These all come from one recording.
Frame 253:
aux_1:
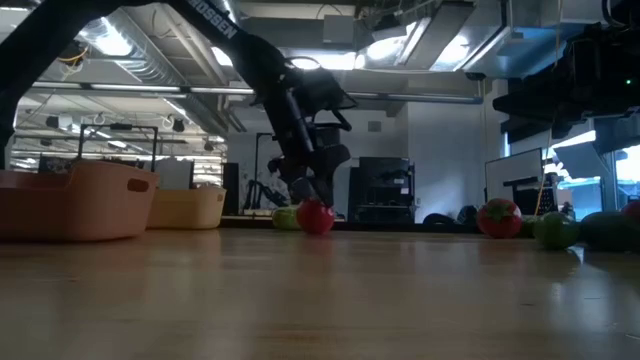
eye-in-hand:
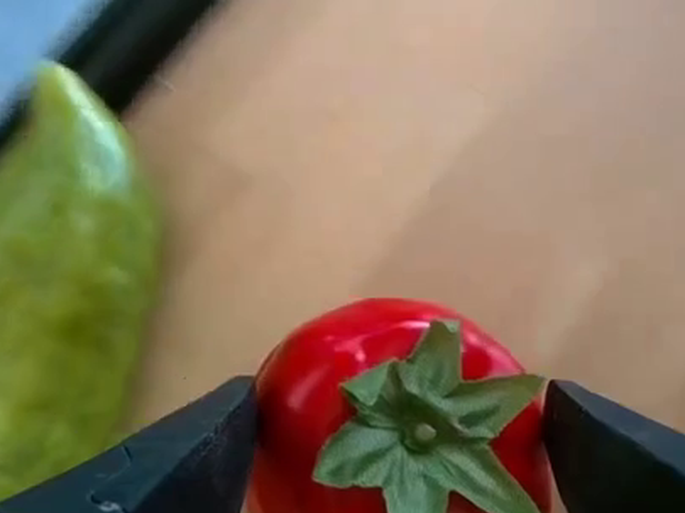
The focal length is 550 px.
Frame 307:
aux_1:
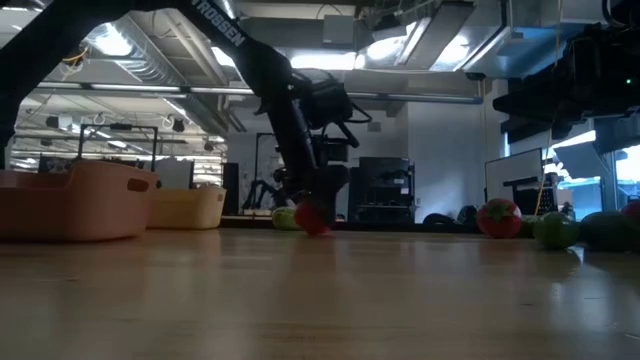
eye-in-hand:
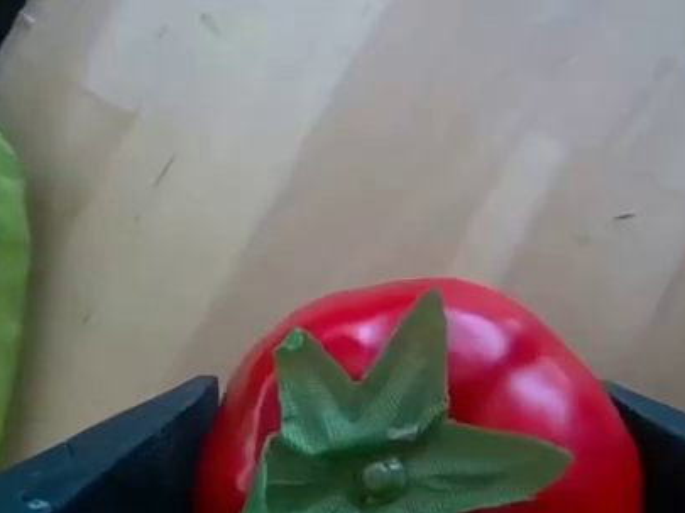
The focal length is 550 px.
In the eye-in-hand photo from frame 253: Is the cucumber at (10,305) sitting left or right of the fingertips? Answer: left
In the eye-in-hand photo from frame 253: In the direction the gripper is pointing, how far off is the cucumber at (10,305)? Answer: 1.3 inches
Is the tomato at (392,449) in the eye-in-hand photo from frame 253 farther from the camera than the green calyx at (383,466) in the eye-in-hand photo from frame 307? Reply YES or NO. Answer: YES
